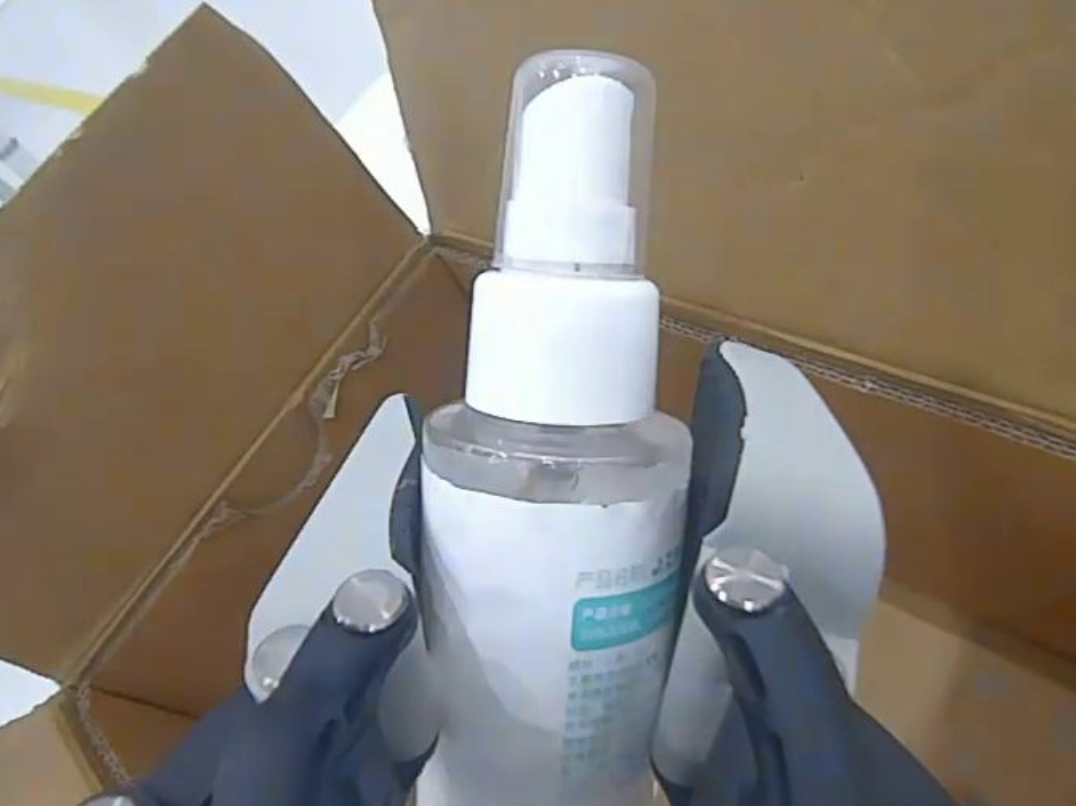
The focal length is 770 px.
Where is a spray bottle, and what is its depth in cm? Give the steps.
Position in the image: (553, 482)
Opposite edges: (422, 483), (686, 487)
Apparent size = sqrt((686 - 422)^2 + (487 - 483)^2) = 264 px
Actual size: about 3.6 cm
Distance from the camera = focal length * actual size / apparent size = 770 * 3.6 / 264 = 10.5 cm
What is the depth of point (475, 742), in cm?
10.8
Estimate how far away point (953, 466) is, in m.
0.223
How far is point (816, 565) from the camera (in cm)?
9.5
